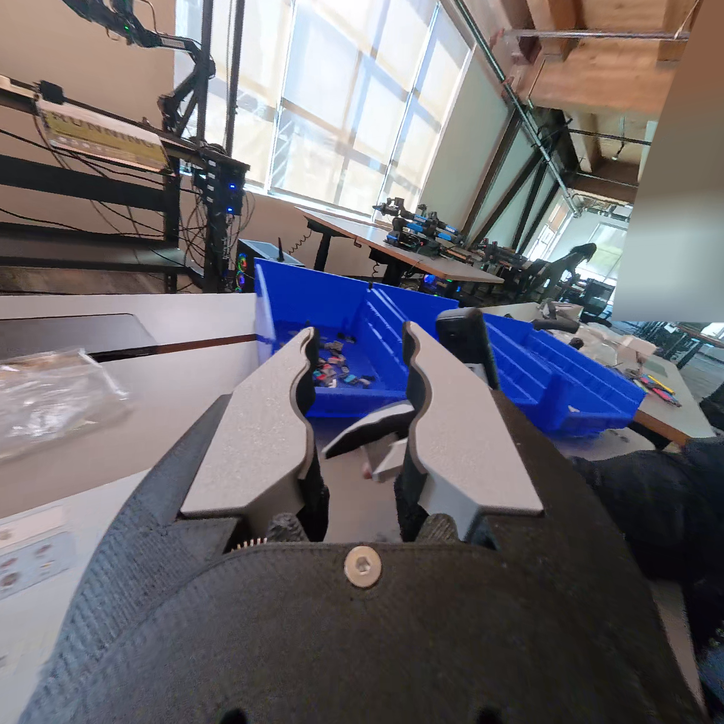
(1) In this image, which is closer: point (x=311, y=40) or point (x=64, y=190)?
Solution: point (x=64, y=190)
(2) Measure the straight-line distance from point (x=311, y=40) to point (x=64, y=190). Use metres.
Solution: about 2.14 m
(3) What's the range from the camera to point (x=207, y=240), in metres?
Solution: about 1.51 m
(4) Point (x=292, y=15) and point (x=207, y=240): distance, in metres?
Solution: about 2.02 m
